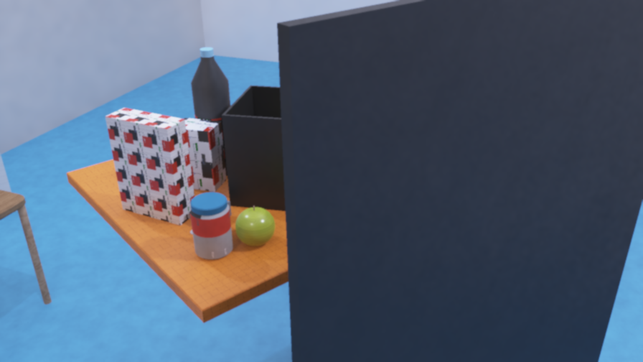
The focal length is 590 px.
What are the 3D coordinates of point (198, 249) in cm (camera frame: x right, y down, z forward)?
(-23.9, 13.3, 115.7)

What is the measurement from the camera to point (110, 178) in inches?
58.26

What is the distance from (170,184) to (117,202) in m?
0.21

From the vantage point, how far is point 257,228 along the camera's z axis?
1.16 meters

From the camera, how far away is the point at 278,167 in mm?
1281

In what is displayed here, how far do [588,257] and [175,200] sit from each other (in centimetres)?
89.4

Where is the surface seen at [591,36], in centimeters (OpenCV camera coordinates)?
(43.2, -23.1, 95.1)

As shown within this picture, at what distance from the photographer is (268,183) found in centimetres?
130.4

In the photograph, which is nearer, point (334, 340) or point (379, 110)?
point (379, 110)

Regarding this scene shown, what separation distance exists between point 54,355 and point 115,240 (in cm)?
71.5

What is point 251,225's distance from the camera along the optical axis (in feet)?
3.82

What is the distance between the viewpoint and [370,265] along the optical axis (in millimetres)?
790

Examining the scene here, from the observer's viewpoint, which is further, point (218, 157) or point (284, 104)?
point (218, 157)

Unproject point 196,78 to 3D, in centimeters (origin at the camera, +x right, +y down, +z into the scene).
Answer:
(-29.1, -23.7, 138.1)

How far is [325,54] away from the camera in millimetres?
610

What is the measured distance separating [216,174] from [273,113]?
0.20 meters

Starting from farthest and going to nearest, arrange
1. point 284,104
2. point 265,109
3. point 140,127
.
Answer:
point 265,109
point 140,127
point 284,104

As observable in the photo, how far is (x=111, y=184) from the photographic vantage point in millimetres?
1449

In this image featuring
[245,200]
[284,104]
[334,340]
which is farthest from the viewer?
[245,200]

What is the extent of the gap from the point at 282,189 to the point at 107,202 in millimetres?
415

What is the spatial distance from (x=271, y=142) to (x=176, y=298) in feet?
4.17

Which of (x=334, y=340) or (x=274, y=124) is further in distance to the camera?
(x=274, y=124)

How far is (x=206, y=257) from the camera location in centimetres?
115.6
